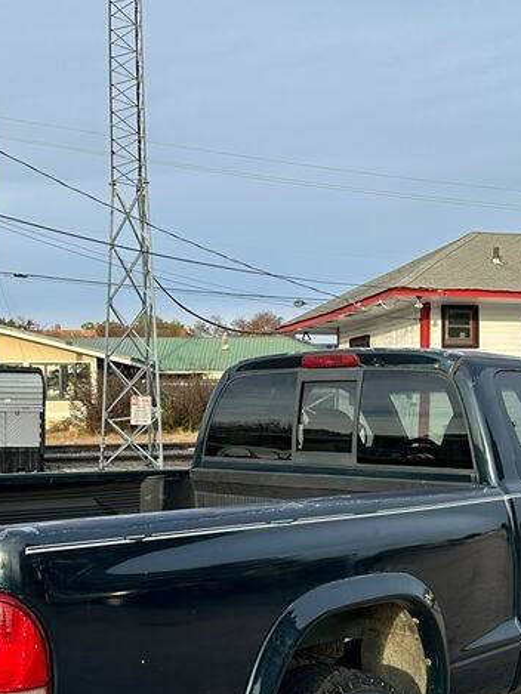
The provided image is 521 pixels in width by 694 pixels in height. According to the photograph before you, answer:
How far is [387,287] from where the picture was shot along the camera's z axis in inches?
1024

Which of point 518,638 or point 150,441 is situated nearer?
point 518,638

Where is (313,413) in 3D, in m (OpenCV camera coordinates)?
(0.24, 0.30, 4.96)

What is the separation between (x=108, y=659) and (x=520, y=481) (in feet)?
7.15

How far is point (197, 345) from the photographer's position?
200 feet

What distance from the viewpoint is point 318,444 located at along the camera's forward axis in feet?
16.0

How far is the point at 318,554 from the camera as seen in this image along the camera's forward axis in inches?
123

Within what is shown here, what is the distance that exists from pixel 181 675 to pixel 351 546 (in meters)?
0.77

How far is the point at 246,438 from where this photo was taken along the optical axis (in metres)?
5.27

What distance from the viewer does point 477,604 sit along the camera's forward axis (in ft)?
12.5

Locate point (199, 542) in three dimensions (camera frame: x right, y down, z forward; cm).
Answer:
(-16, 51, 281)

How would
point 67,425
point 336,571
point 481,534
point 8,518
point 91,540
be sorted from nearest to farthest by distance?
1. point 91,540
2. point 336,571
3. point 481,534
4. point 8,518
5. point 67,425

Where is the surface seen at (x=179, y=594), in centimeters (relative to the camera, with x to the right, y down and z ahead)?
(-20, 62, 271)

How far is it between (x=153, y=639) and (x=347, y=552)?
2.61 ft

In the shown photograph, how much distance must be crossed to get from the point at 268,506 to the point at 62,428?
41.8m

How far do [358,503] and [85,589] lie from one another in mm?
1141

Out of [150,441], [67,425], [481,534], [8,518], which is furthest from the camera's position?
[67,425]

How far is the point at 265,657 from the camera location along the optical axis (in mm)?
2912

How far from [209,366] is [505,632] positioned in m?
53.6

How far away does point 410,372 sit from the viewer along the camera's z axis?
14.8ft

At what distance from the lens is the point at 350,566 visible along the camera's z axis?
3.24 m

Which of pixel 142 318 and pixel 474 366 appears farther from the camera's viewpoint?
pixel 142 318

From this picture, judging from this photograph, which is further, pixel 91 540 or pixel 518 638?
pixel 518 638
